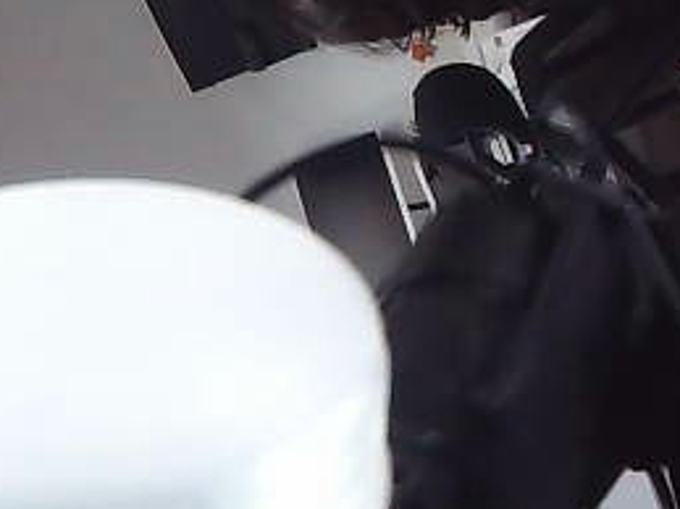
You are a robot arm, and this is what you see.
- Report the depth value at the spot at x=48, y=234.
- Estimated at 8 cm.
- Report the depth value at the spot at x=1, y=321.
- Estimated at 8 cm.
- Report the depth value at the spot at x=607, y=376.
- Estimated at 29 cm.
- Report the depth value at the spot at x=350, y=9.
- Estimated at 141 cm.
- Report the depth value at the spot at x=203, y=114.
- Estimated at 292 cm.
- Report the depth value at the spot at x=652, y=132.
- Estimated at 283 cm.
